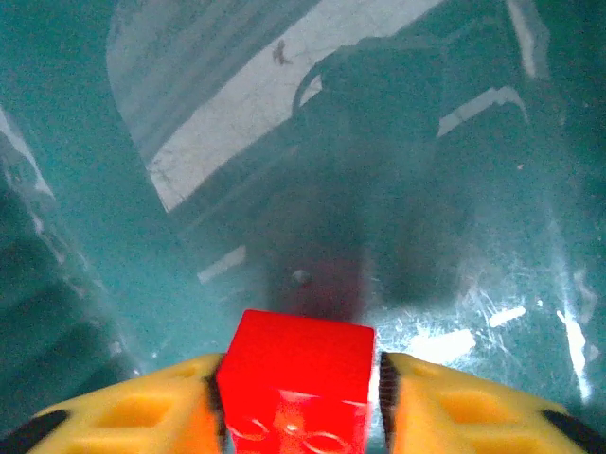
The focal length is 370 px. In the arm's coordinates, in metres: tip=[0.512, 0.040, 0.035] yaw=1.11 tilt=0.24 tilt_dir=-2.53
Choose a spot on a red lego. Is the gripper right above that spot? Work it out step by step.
Red lego: at (294, 377)
Spot straight below the gripper: (305, 371)
Error right in the image: about 0.000 m
Error up in the image: about 0.011 m
Image right, in the arm's axes = (cos(yaw), sin(yaw)) = (cos(1.11), sin(1.11)) = (0.445, 0.896)
Image up, in the arm's axes = (-sin(yaw), cos(yaw)) = (-0.896, 0.445)
Move = error right * image right + error up * image up = 0.000 * (0.445, 0.896) + 0.011 * (-0.896, 0.445) = (-0.010, 0.005) m
Target = tip + move = (0.512, 0.040) + (-0.010, 0.005) = (0.502, 0.045) m
Length of the move = sqrt((-0.010)^2 + 0.005^2) = 0.011 m
Lined up (within 0.02 m)? 0.011 < 0.02, so yes
